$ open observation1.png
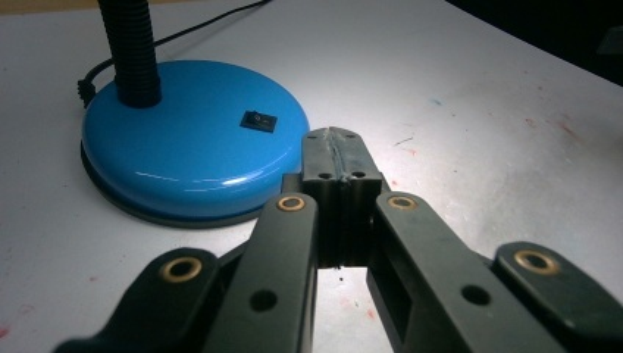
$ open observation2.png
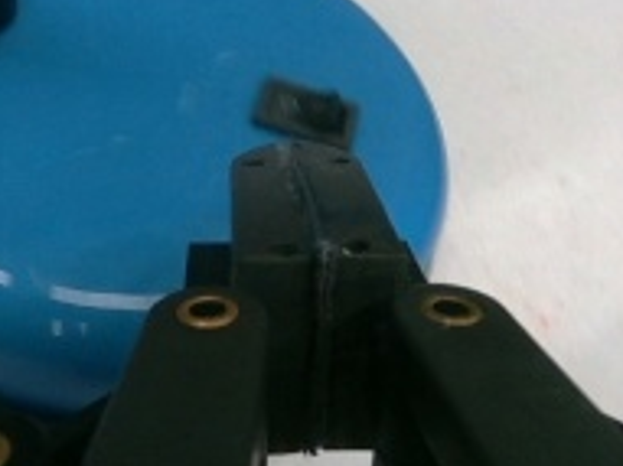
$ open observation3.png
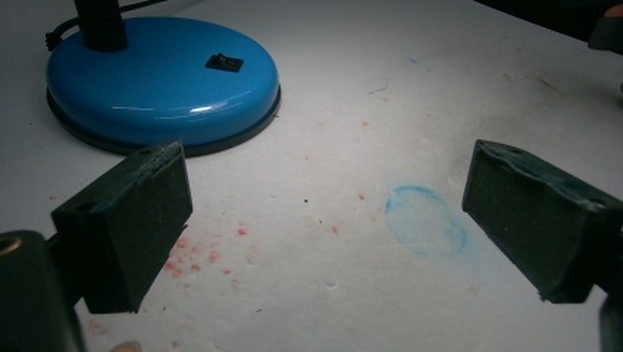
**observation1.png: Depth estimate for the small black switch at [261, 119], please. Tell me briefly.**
Close to 0.206 meters.

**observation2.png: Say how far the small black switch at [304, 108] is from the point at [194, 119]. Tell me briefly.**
The distance is about 0.024 meters.

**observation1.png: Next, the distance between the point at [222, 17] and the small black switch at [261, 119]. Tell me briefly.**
That's roughly 0.200 meters.

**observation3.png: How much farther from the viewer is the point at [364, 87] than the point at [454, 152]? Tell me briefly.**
Depth difference is 0.045 meters.

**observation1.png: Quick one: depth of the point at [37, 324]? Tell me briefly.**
Roughly 0.131 meters from the viewpoint.

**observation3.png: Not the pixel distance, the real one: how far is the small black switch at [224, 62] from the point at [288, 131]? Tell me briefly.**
Looks like 0.062 meters.

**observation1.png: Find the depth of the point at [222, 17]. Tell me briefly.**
Looks like 0.340 meters.

